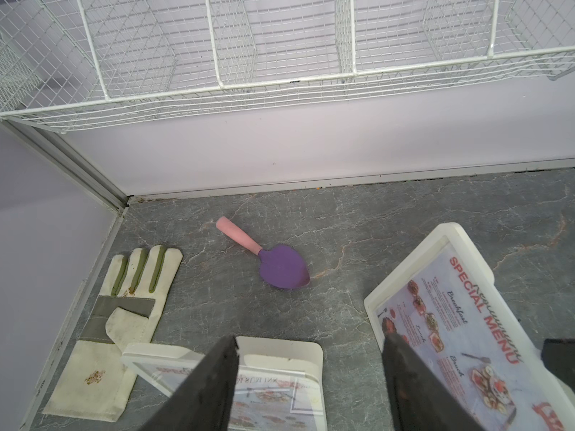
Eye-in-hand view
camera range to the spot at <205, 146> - 0.510 m
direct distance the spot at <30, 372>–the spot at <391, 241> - 0.650 m
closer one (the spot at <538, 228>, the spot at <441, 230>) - the spot at <441, 230>
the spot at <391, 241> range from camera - 0.440 m
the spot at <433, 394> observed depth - 0.063 m
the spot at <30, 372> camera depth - 0.436 m
